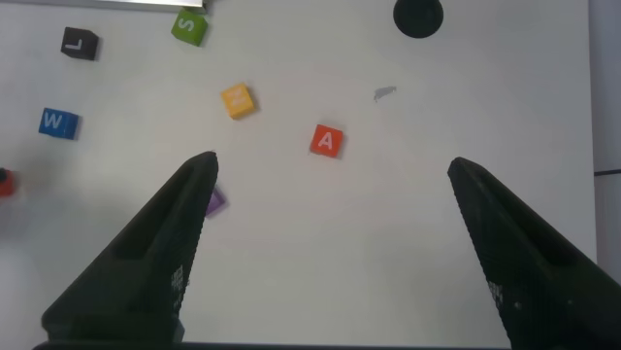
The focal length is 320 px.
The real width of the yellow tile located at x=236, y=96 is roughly 0.029m.
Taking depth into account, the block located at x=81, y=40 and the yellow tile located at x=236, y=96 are 0.189m apart.
